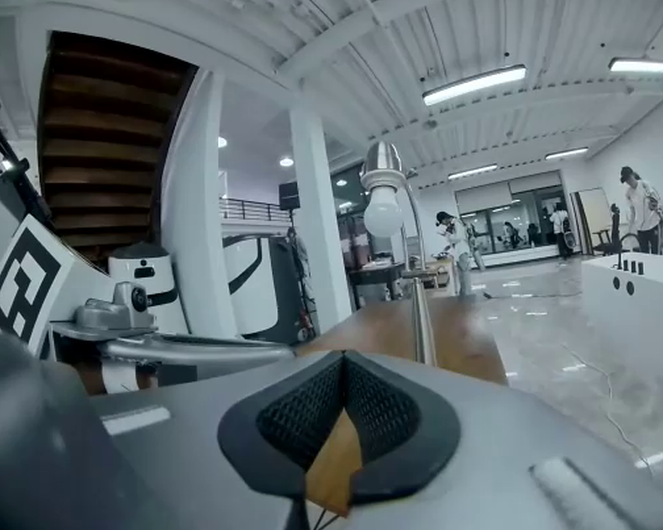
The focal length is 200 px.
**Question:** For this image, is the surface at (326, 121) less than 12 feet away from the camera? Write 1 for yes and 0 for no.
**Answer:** 1

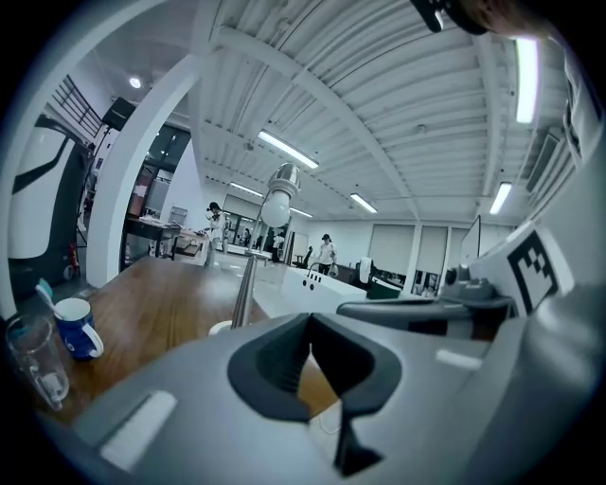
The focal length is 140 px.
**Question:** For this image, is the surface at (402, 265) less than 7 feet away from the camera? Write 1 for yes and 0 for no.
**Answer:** 0

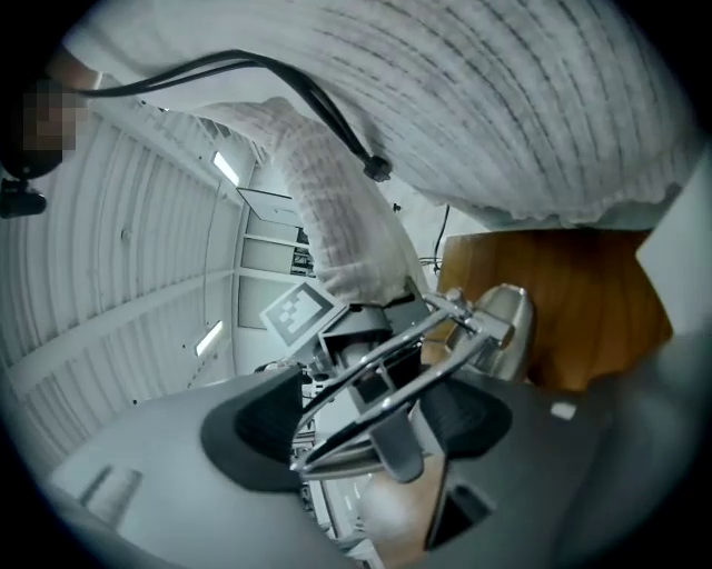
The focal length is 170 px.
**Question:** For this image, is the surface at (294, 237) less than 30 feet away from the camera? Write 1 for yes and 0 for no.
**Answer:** 1

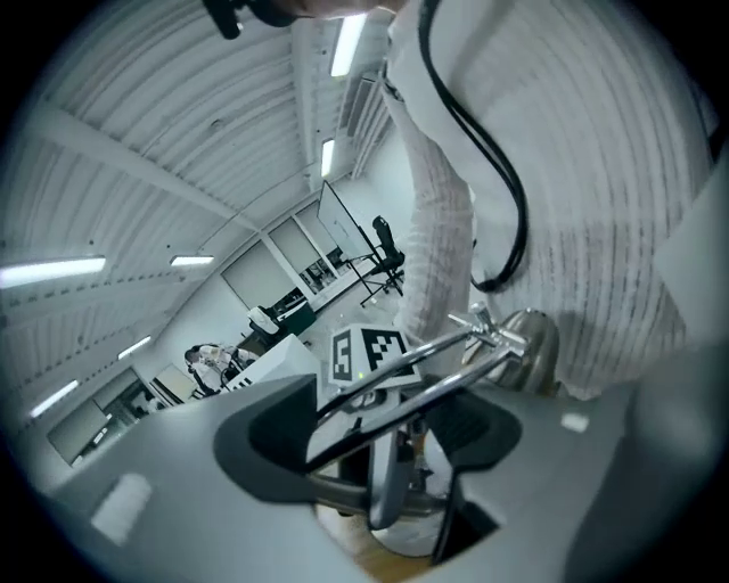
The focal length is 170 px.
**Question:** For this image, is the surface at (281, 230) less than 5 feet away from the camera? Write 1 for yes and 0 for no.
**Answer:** 0

